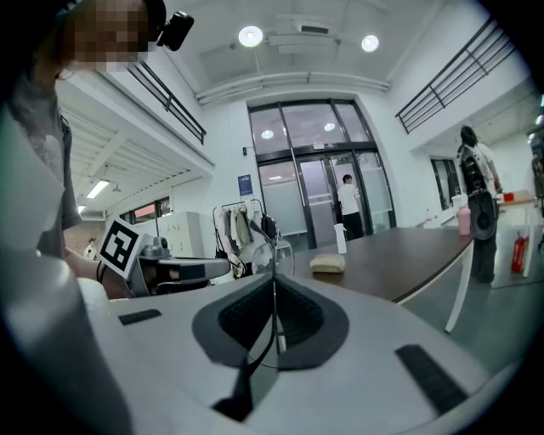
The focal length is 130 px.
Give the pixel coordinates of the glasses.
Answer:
(269, 253)

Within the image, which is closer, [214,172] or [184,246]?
[184,246]

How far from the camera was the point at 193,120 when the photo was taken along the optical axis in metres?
2.323

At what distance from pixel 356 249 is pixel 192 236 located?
2.920 meters

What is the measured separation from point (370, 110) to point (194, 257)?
606.6 centimetres

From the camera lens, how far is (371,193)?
2.895m

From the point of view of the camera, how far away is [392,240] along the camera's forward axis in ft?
2.270

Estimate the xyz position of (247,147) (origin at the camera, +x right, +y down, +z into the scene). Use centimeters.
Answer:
(-62.6, -159.2, 286.5)

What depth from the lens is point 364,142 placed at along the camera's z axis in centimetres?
288.7

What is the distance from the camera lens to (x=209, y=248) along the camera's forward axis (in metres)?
2.829

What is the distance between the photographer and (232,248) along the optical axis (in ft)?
8.069

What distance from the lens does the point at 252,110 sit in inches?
125.72

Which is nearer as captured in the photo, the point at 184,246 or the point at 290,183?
the point at 184,246

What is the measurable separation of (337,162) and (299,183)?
117.8 centimetres

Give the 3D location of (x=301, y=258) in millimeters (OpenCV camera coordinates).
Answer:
(193, 319, 859)

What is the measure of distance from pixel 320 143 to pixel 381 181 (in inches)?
78.22

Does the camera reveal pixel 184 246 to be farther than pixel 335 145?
No

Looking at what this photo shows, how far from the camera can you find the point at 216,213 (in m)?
2.578
